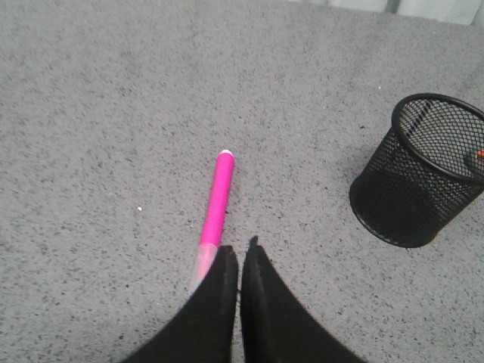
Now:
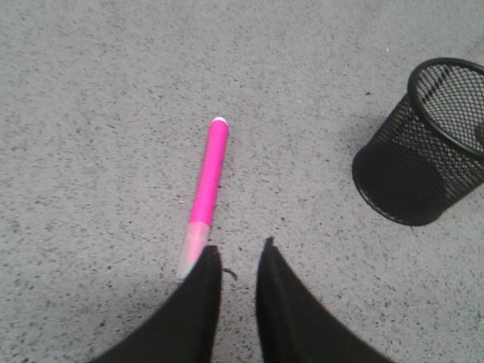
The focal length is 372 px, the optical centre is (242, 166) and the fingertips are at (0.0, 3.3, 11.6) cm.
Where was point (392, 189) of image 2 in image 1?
[386, 213]
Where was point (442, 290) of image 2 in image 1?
[437, 308]
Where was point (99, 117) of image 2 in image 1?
[118, 152]
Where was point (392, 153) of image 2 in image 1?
[385, 180]
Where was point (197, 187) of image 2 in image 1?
[206, 212]
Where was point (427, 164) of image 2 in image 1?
[417, 189]
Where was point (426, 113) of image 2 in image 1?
[409, 143]
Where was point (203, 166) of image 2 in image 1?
[211, 194]
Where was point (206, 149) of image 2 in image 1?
[214, 179]
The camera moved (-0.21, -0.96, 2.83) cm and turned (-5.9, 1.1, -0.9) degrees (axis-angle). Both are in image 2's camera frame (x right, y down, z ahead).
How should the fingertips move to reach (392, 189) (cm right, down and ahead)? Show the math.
In image 1: (386, 213)
Lens distortion: small
With the camera's turn undone = (386, 213) rotated by (5.9, -1.1, 0.9) degrees = (376, 176)
Disparity in x = 376 - 392 = -16 px
Pixels from centre = 376 - 242 = 134 px
Depth = (focal length × move right - pixels from centre × move ahead) / disparity = (372 × (-0.21) - 134 × 2.83) / (-16) = (-78.12 - 379.22) / (-16) = -457.34 / (-16) = 28.6 cm
Right of the camera = (x - centre x) × depth / focal length = (392 - 242) × 28.6 / 372 = 11.5 cm
Down from the camera = (y - centre y) × depth / focal length = (189 - 166) × 28.6 / 372 = 1.8 cm
Offset = (right, down, depth) - fingertips = (11.5, 1.8, 28.6) - (0.0, 3.3, 11.6) = (11.5, -1.5, 17.0) cm
Between the fingers? no
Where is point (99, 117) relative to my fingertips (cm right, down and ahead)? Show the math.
In image 1: (118, 152)
Lens distortion: small
With the camera's turn undone = (118, 152) rotated by (5.9, -1.1, 0.9) degrees = (109, 111)
Disparity in x = 109 - 99 = 10 px
Pixels from centre = 109 - 242 = -133 px
Depth = (focal length × move right - pixels from centre × move ahead) / disparity = (372 × (-0.21) - (-133) × 2.83) / 10 = (-78.12 - (-376.39)) / 10 = 298.27 / 10 = 29.8 cm
Right of the camera = (x - centre x) × depth / focal length = (99 - 242) × 29.8 / 372 = -11.5 cm
Down from the camera = (y - centre y) × depth / focal length = (117 - 166) × 29.8 / 372 = -3.9 cm
Offset = (right, down, depth) - fingertips = (-11.5, -3.9, 29.8) - (0.0, 3.3, 11.6) = (-11.5, -7.2, 18.2) cm
Between the fingers? no
